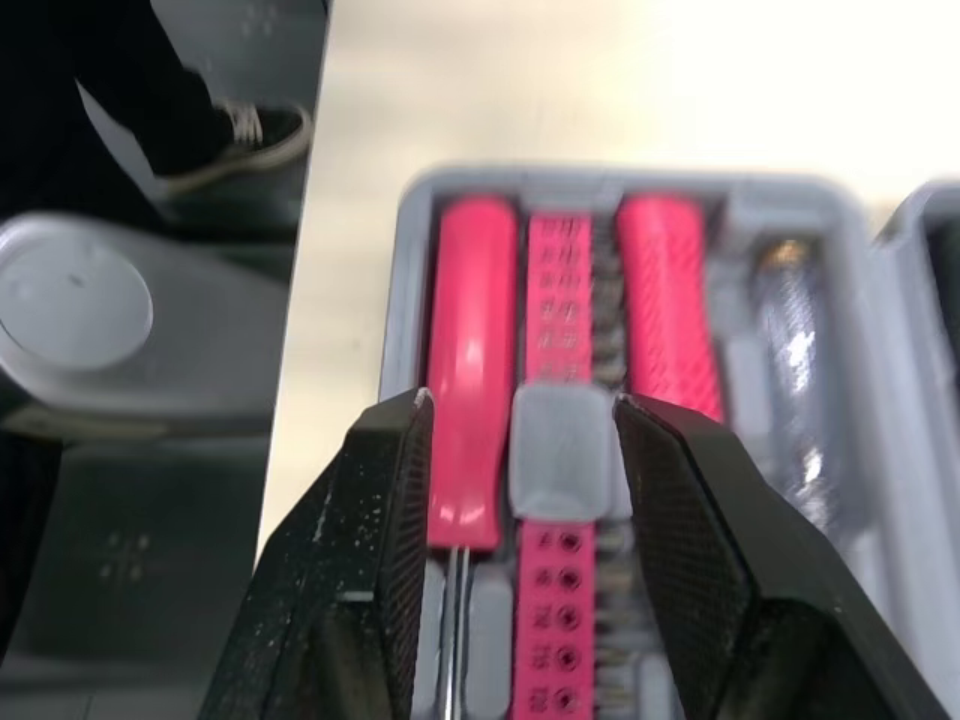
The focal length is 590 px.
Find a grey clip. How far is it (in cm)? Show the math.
Position in the image: (560, 452)
Edge pixels: (568, 384), (568, 522)
Size in pixels = 522 − 384 = 138 px
True size ≈ 3.2 cm
Distance from the camera = focal length × true size / size in pixels = 590 × 3.2 / 138 = 13.7 cm
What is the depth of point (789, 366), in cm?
14.4
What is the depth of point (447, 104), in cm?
18.7
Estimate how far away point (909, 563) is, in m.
0.12
